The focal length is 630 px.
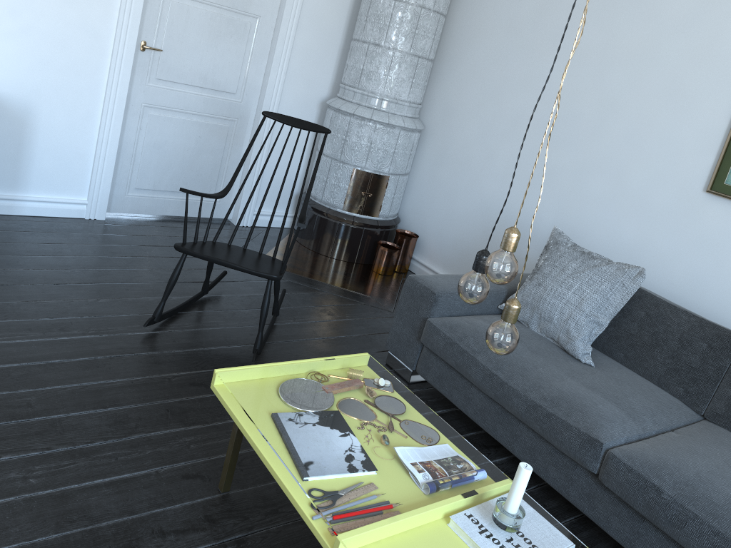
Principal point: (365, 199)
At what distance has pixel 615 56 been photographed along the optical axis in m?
3.51

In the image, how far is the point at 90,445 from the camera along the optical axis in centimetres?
204

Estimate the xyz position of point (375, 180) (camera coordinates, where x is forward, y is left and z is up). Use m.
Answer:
(4.38, -0.07, 0.13)

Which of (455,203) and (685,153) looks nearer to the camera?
(685,153)

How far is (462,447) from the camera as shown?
470 inches

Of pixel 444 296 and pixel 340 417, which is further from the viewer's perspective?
pixel 340 417

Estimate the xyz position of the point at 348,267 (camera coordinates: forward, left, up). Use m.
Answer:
(4.37, 0.12, -0.47)

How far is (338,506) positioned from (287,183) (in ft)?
24.4

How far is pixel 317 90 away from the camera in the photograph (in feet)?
15.3

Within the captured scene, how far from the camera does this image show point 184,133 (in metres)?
4.23

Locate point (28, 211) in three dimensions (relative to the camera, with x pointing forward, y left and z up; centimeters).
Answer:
(375, 201, -7)

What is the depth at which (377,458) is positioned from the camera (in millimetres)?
10910

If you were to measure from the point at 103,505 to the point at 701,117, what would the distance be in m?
3.04

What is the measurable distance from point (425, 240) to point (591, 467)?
2.51 meters

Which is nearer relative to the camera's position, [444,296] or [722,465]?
[722,465]

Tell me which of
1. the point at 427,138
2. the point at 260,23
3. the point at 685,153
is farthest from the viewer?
the point at 427,138

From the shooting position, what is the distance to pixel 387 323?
142 inches

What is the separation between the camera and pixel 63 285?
303 centimetres

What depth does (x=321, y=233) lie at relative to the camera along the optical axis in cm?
446

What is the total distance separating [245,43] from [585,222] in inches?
98.0

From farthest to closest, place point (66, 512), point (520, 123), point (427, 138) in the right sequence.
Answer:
point (427, 138), point (520, 123), point (66, 512)

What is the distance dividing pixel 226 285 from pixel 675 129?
253 cm

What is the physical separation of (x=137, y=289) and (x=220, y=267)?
639mm
